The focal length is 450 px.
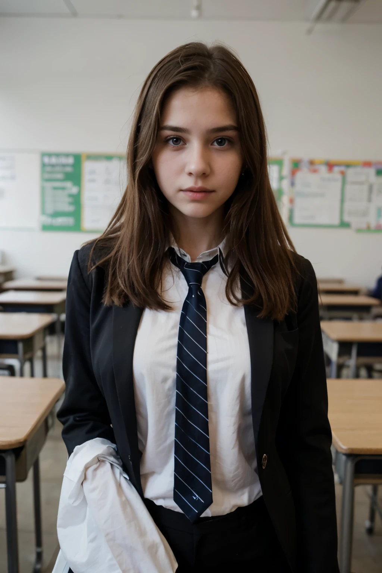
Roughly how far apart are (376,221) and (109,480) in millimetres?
5267

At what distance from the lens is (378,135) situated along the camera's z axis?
5254 millimetres

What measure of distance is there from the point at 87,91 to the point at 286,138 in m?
2.37

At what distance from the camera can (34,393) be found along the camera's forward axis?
1.58 metres

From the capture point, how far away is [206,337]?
0.88 metres

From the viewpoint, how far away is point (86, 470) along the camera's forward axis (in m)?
0.84

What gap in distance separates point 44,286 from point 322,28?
4.16 metres

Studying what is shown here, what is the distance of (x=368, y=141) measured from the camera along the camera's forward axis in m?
5.26

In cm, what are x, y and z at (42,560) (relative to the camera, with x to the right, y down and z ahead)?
(-60, 111, 184)

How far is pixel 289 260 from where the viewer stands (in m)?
0.98

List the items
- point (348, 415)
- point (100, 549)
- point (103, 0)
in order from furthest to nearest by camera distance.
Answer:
point (103, 0)
point (348, 415)
point (100, 549)

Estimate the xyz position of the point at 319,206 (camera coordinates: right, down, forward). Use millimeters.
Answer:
(1540, -951, 5406)

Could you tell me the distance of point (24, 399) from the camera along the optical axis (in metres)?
1.52

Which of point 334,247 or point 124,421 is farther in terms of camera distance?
point 334,247

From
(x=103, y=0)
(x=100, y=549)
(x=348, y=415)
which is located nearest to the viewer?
(x=100, y=549)

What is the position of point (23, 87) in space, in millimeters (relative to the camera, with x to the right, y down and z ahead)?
(-1929, -2290, 5207)

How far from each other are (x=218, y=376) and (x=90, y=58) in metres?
5.24

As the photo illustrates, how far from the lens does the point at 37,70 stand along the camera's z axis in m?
5.18

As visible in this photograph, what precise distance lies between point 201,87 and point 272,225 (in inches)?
12.3

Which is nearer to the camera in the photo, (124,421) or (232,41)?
(124,421)

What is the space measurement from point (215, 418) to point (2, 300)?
297cm

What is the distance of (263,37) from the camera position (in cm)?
511

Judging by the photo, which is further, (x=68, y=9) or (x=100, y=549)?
(x=68, y=9)
